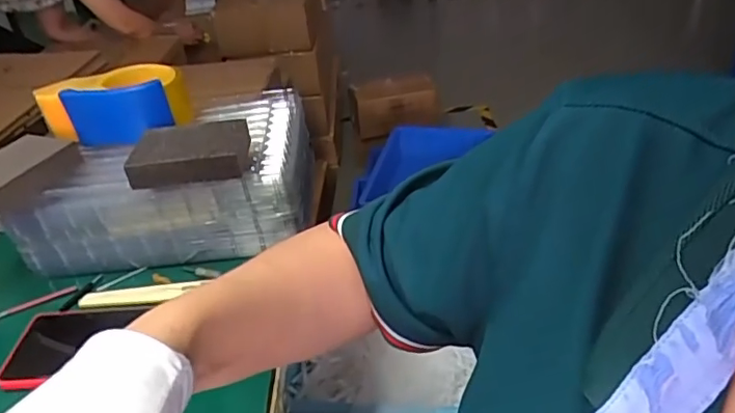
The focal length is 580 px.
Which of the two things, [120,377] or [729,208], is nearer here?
[729,208]

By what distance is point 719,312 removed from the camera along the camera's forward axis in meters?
0.18

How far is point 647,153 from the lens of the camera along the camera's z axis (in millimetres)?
225

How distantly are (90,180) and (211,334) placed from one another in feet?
1.13

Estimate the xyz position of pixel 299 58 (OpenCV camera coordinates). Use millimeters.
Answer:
(-206, -448, 1755)

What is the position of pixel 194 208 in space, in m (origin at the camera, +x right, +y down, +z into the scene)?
(-0.162, 0.001, 0.545)

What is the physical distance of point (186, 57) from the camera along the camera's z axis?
1759 mm

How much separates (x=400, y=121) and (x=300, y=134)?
5.092 feet

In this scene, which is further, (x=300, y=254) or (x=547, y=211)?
(x=300, y=254)

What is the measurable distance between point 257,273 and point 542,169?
16.6 centimetres

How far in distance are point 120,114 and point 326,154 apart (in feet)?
4.42

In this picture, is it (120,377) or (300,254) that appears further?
(300,254)

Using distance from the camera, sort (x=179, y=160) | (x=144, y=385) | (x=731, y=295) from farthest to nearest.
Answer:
(x=179, y=160) → (x=144, y=385) → (x=731, y=295)

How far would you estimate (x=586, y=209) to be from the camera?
0.769 feet

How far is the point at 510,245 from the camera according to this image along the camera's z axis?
0.26 m

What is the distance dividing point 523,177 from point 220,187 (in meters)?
0.34

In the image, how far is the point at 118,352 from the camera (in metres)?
0.23

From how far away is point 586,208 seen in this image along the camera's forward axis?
234 mm

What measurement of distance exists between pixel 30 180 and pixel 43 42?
4.771ft

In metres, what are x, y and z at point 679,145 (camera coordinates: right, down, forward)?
(0.118, -0.023, 0.220)

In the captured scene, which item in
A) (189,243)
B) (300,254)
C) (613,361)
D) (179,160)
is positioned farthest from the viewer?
(189,243)

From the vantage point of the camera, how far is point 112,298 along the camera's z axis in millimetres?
543

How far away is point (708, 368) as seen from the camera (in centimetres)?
18.5
